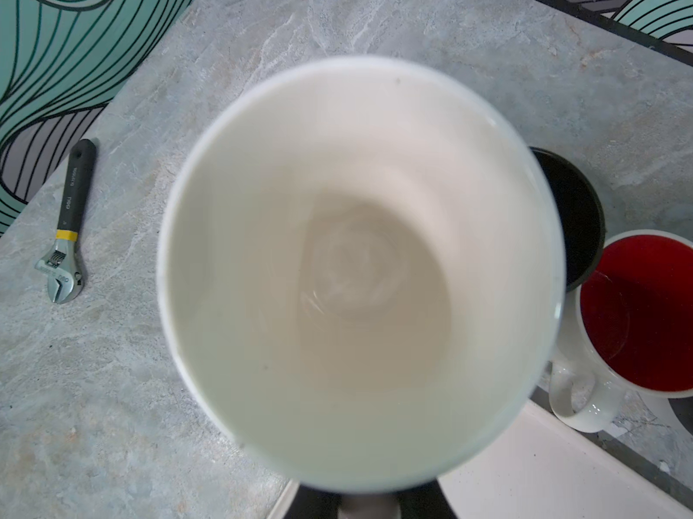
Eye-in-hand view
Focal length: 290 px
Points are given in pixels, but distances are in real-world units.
What is the Euclidean distance between point (437, 67) and point (225, 79)? Reply in plain English. It comes to 22.5 centimeters.
What is the Euclidean distance between point (110, 456) and point (76, 360)? Reply in plain English. It comes to 8.7 centimeters.
What is the Euclidean distance between point (47, 262) and point (596, 251)? Reply in plain English. It comes to 44.5 centimeters.
Estimate the camera's range to point (110, 456). Reply in plain English. Estimated at 26.5 centimeters.
What's the distance from my viewpoint to point (437, 67)? Reply in plain English. Approximately 28.7 centimeters.
Estimate the distance from the camera to point (47, 262). Reply in plain English. Point (47, 262) sits about 30.2 centimeters away.
Camera distance of point (225, 79)? Reply in plain English. 32.6 centimeters or so.
Seen from the camera, which is farther off, point (596, 251) or point (76, 360)? Reply in plain English. Point (76, 360) is further away.
